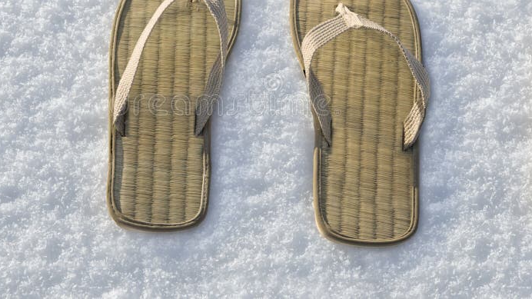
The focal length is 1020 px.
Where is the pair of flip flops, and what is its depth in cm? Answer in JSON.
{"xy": [335, 71], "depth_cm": 99.3}
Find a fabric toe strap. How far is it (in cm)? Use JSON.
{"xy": [215, 70], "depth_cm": 97.4}
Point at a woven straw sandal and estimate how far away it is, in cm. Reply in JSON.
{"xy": [361, 101], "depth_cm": 98.8}
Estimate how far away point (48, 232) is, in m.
0.968
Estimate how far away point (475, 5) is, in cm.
101.8
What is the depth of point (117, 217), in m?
0.960
